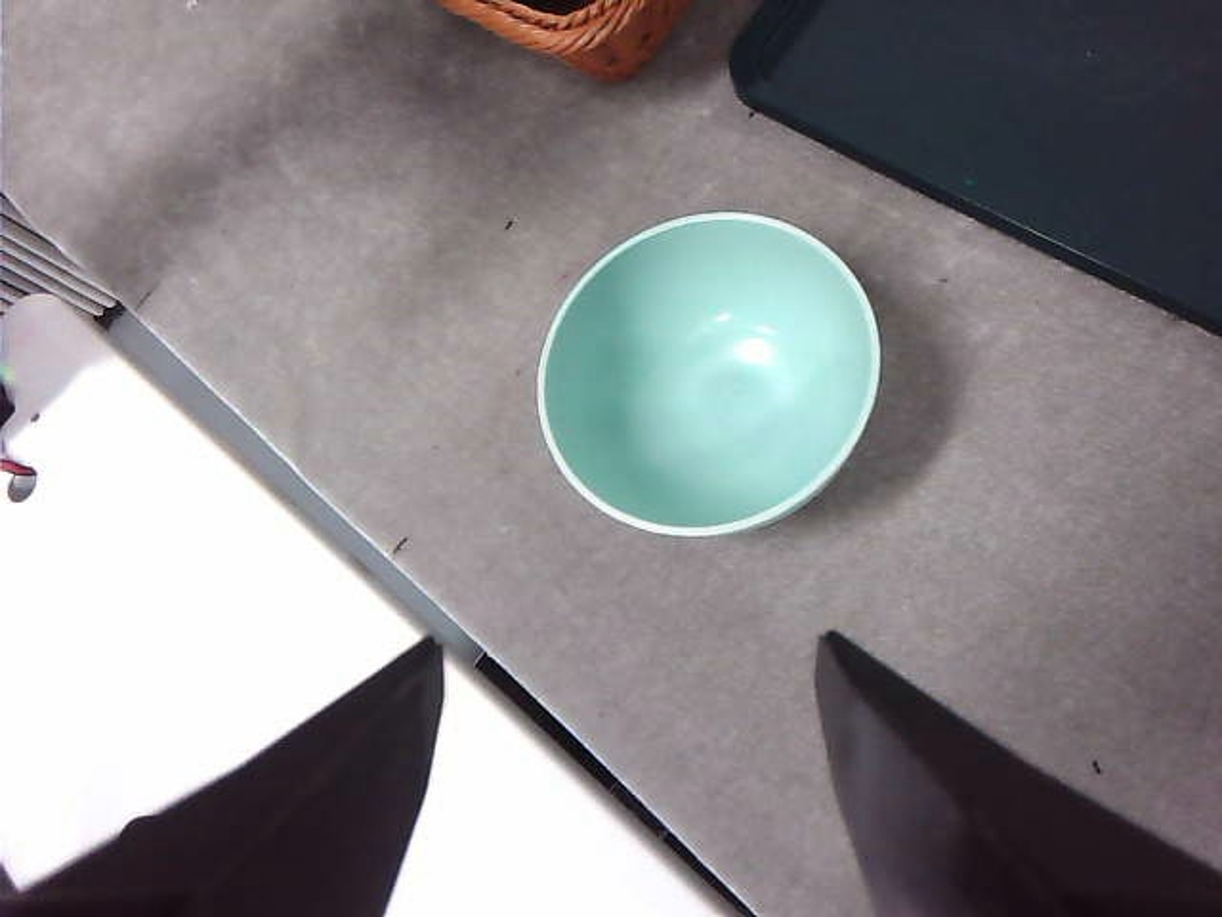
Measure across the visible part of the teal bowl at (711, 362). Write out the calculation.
Actual span ≈ 12.2 cm
Edge pixels: (539, 374), (879, 374)
Span in pixels = 879 - 539 = 340 px
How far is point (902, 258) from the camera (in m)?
0.35
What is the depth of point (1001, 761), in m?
0.09
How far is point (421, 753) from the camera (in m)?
0.11
